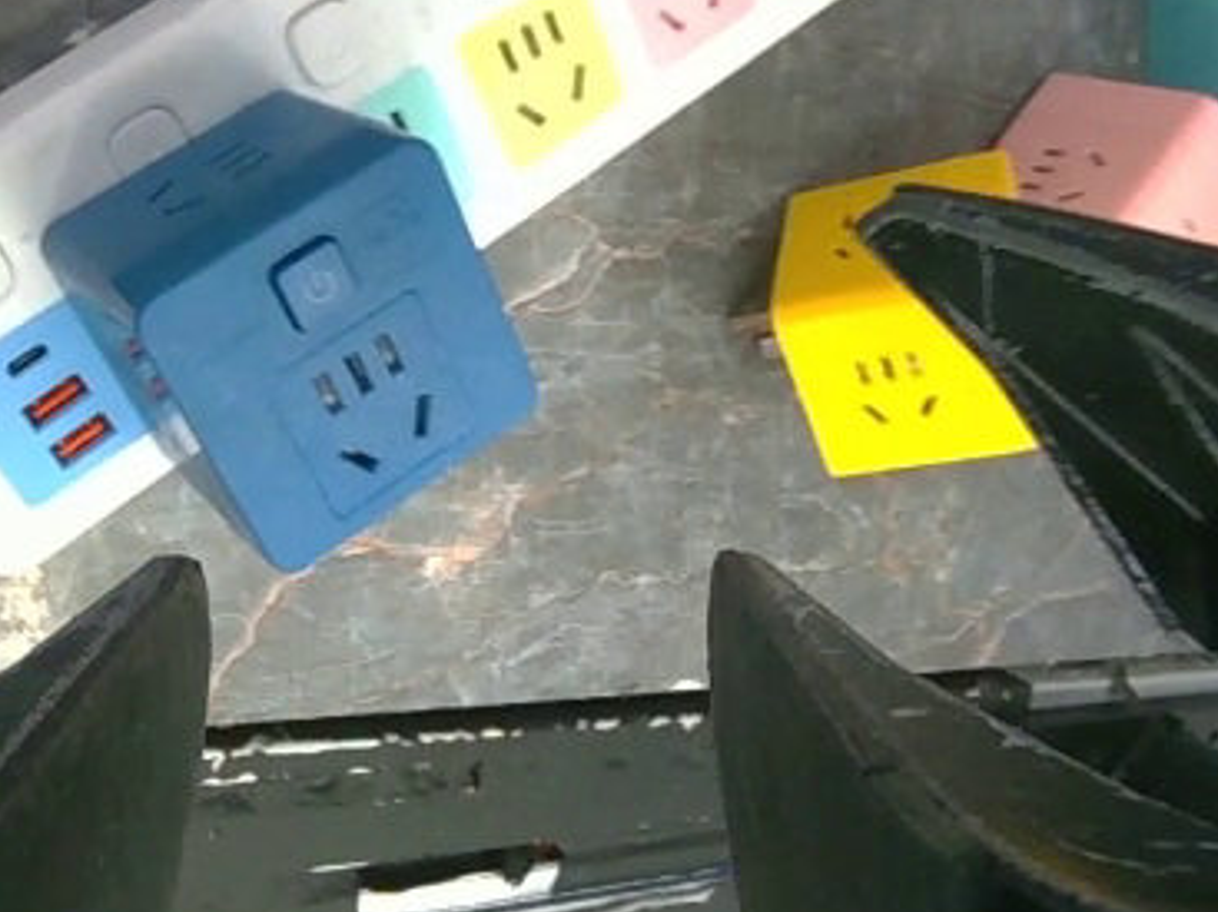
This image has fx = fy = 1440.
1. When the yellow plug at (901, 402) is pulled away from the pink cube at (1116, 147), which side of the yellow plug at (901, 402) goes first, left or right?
left
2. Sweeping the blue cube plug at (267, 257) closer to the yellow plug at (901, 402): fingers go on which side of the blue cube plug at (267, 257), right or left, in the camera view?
left
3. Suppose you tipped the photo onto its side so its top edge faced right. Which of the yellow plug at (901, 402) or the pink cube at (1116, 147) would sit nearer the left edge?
the yellow plug
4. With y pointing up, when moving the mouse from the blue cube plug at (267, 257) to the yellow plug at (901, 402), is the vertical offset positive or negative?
negative
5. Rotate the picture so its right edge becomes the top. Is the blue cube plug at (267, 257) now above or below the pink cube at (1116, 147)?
below
